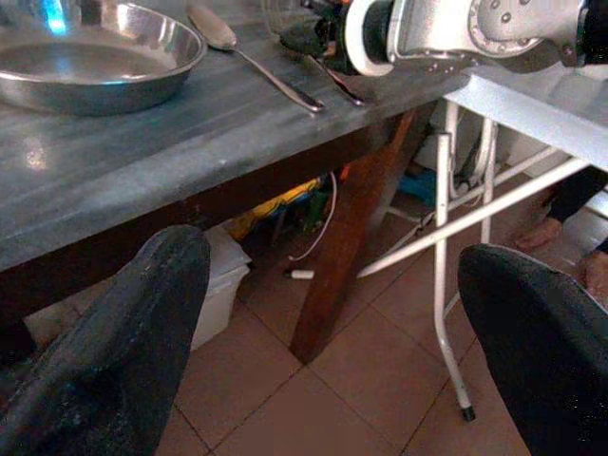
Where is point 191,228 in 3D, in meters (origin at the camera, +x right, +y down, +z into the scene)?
(-0.027, 0.000, 0.092)

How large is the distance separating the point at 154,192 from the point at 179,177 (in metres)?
0.018

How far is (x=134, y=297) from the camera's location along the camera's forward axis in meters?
0.065

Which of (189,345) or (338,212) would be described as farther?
(338,212)

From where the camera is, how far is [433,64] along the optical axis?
0.952ft

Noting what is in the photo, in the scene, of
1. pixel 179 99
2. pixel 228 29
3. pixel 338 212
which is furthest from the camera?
pixel 338 212

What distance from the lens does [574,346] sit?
62mm

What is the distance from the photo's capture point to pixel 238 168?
0.269 m

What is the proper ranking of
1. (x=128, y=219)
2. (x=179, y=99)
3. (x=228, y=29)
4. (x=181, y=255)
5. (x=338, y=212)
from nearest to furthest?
(x=181, y=255) < (x=128, y=219) < (x=179, y=99) < (x=228, y=29) < (x=338, y=212)

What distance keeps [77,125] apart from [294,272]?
87.8cm

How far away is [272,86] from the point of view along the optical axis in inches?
13.39

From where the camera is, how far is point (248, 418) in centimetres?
82.5

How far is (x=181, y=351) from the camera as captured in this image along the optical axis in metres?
0.081

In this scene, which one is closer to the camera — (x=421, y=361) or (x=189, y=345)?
(x=189, y=345)

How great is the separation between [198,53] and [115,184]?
0.406 ft

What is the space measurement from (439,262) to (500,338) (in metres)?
0.833

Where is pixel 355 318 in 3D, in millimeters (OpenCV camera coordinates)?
(131, 245, 1051)

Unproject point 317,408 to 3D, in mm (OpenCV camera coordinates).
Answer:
(24, 402, 869)

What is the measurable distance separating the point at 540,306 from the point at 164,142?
0.234m

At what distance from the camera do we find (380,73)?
33.2 cm

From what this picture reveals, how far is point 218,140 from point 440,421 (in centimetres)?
89.4

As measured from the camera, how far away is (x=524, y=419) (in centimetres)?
7.5

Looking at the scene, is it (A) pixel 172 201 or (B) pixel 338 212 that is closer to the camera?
(A) pixel 172 201
